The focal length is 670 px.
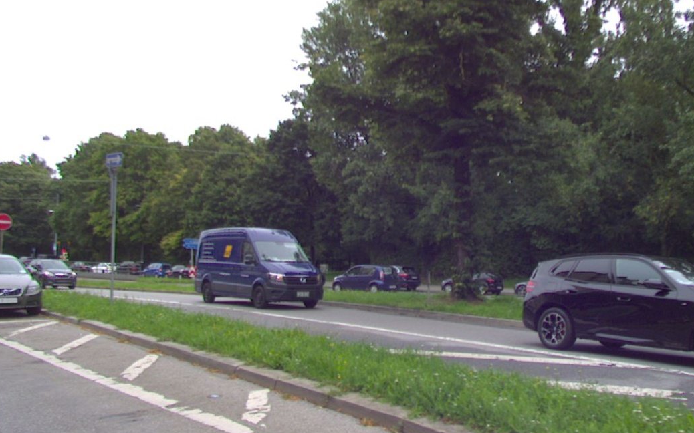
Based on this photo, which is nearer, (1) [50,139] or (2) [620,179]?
(2) [620,179]

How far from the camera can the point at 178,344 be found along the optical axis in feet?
31.7

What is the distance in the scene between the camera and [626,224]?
1666 inches

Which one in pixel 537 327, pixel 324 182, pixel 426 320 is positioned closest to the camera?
pixel 537 327

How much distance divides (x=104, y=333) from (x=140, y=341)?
1.76 meters

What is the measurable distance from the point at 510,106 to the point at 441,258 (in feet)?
116

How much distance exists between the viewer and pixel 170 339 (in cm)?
1024

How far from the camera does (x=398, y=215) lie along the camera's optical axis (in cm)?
6023

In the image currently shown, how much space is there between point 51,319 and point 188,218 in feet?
197

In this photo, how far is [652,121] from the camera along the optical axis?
128ft

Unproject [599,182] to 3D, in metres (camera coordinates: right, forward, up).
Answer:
(16.08, 41.50, 2.10)

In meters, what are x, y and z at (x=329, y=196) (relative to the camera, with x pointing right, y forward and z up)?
(-1.52, 61.60, 1.76)

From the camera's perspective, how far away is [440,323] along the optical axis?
16.3 meters

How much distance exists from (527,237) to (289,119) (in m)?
26.7

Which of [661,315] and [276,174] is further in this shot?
[276,174]

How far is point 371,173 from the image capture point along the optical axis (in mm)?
49370

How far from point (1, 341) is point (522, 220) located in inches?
1604

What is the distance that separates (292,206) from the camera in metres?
61.3

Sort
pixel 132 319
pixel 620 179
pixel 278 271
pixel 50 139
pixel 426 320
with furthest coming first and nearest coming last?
pixel 50 139 > pixel 620 179 > pixel 278 271 > pixel 426 320 > pixel 132 319

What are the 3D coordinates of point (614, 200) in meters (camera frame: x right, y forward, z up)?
(18.83, 45.70, 1.13)

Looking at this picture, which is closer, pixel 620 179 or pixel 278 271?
pixel 278 271

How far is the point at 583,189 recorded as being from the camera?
1510 inches

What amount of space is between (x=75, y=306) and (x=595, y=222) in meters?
37.5
